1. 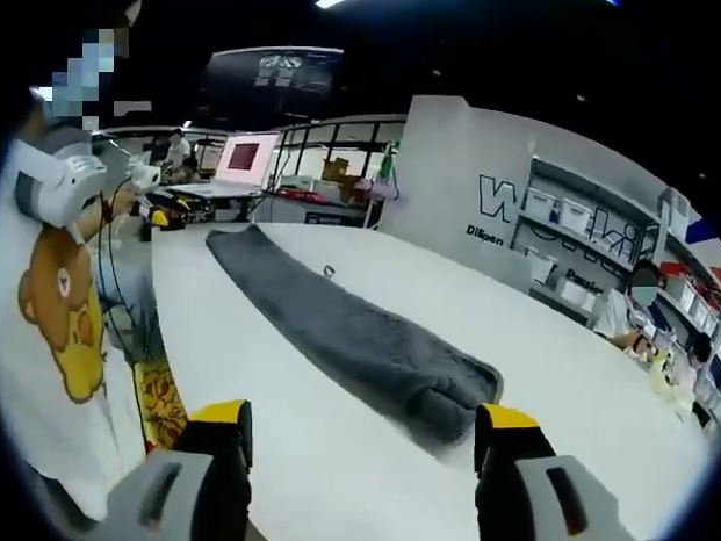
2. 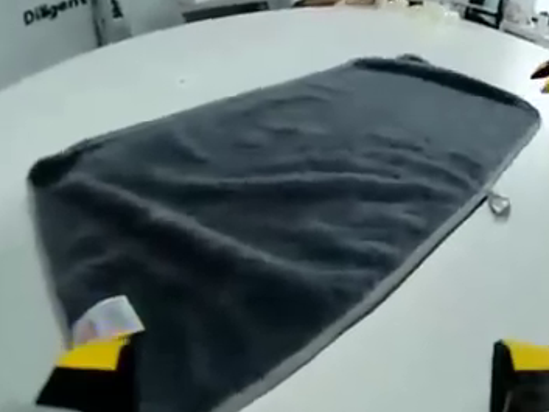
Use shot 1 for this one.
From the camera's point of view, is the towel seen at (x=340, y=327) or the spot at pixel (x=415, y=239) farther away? The spot at pixel (x=415, y=239).
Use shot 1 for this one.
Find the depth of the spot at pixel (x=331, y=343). 0.30 metres.
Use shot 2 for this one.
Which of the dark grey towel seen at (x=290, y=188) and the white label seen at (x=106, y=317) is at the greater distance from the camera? The dark grey towel.
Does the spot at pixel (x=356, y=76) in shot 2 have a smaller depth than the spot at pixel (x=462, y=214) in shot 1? Yes.
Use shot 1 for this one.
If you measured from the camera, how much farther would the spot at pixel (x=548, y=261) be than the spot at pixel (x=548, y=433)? 1.54 metres.
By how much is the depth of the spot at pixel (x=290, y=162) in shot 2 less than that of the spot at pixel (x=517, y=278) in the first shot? 1.12 metres.
